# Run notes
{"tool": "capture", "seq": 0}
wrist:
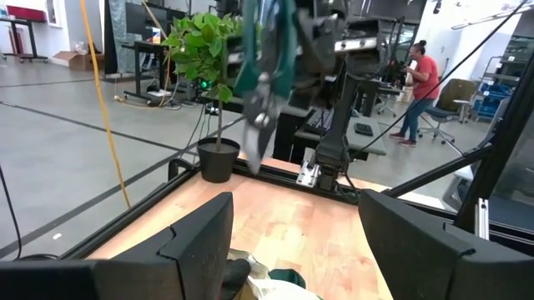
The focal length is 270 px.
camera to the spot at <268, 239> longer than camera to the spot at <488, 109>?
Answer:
no
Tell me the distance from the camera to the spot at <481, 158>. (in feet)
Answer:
roughly 2 feet
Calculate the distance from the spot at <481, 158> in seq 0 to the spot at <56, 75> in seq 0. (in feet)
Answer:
roughly 22 feet
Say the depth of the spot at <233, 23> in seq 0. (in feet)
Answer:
roughly 2 feet
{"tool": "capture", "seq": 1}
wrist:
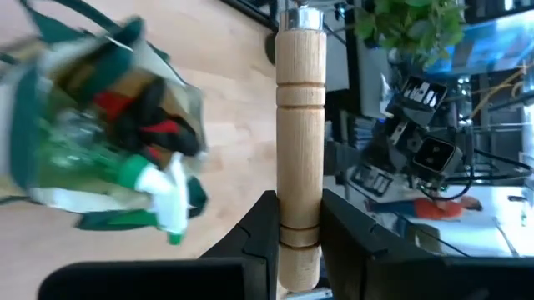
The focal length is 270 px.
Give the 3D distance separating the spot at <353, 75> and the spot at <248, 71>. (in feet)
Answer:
roughly 2 feet
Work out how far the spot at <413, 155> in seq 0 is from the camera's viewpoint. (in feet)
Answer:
roughly 13 feet
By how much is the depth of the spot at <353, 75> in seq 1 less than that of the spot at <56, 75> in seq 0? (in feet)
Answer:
14 feet
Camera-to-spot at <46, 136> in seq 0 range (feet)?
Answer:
roughly 10 feet
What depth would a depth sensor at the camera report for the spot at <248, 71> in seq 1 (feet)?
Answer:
roughly 2 feet
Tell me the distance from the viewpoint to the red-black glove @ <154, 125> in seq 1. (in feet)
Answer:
roughly 1 foot
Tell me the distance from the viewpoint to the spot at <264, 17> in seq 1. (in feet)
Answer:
roughly 2 feet
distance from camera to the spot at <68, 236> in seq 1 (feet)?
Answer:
roughly 1 foot
